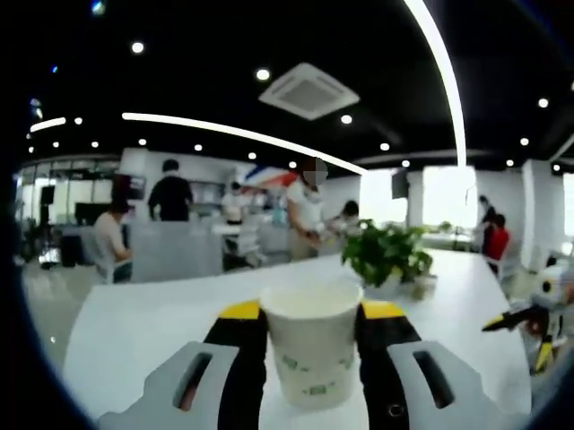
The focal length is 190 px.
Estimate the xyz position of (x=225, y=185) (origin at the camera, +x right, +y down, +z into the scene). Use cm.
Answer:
(-217.8, -92.5, 474.7)

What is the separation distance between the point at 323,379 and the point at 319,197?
1.631m

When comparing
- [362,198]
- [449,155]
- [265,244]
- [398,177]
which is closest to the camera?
[398,177]

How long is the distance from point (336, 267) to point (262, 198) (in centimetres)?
441.5

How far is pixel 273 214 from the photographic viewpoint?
16.228 ft

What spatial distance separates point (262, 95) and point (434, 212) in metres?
5.072

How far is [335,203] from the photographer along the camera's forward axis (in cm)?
677.8

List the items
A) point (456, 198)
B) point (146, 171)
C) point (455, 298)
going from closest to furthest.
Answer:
point (455, 298)
point (146, 171)
point (456, 198)

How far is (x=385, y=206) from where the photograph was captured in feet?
18.289

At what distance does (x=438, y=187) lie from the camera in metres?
4.470

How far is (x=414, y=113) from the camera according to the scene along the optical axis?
8.384ft

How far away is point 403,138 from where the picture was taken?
3.655 meters

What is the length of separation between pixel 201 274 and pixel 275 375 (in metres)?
0.677

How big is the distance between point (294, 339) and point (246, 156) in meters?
5.726

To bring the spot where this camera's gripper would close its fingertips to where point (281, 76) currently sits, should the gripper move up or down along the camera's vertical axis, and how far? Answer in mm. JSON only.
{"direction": "up", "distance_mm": 1600}

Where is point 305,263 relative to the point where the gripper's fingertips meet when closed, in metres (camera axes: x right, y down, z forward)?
(-0.007, 0.217, 1.035)

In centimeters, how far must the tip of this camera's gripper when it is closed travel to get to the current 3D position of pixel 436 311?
64.2

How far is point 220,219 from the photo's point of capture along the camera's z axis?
4558 millimetres

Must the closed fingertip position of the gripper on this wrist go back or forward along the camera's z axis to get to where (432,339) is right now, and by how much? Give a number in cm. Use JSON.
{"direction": "forward", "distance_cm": 23.0}

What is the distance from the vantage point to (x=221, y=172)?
4649 millimetres

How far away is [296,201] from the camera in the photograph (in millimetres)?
1592

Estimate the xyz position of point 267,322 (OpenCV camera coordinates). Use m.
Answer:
(-0.022, 0.056, 0.094)

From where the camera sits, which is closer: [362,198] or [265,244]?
[265,244]

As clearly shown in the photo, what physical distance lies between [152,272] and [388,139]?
4615 mm

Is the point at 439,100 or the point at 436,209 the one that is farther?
the point at 436,209

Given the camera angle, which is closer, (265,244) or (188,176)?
(265,244)

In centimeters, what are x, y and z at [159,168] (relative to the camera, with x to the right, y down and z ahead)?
(-352.5, -123.0, 343.5)
